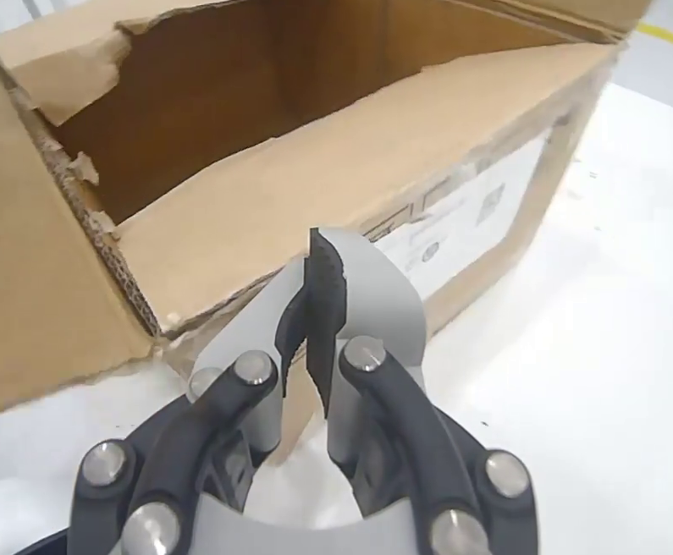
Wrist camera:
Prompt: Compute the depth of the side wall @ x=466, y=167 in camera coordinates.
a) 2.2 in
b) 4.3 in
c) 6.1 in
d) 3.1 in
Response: c) 6.1 in

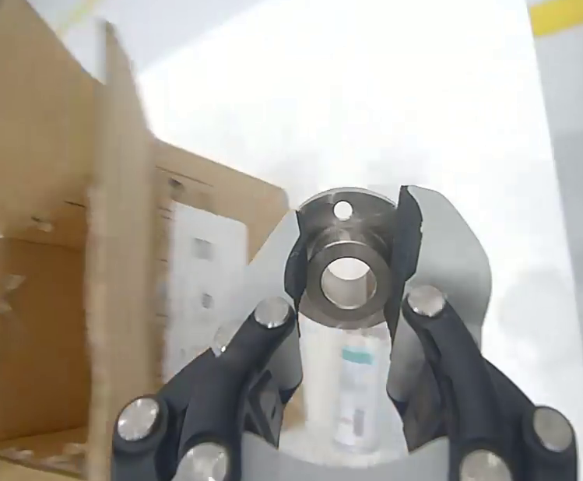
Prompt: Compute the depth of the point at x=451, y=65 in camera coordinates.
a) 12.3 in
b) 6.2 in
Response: a) 12.3 in

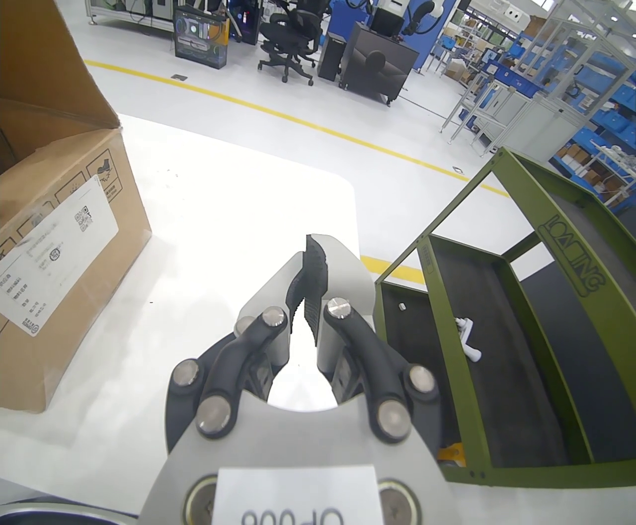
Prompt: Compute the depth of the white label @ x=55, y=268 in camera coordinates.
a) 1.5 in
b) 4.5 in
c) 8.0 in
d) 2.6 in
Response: c) 8.0 in

